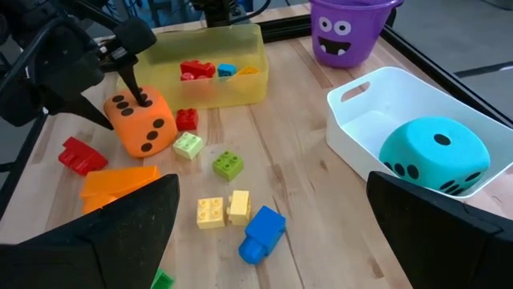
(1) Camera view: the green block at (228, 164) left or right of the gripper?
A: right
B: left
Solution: B
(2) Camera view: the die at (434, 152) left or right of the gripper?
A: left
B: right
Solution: B
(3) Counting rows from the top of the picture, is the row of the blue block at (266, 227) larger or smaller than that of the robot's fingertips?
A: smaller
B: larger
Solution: B
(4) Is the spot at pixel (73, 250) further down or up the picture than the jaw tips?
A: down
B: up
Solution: A
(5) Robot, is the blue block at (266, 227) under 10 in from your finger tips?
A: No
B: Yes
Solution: B
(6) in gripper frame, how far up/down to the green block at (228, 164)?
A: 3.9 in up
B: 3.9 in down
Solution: B
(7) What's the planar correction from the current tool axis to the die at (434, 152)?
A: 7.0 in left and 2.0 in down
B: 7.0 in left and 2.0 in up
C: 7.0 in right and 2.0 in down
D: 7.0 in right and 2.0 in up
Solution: C
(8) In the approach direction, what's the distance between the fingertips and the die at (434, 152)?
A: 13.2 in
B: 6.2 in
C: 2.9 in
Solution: B
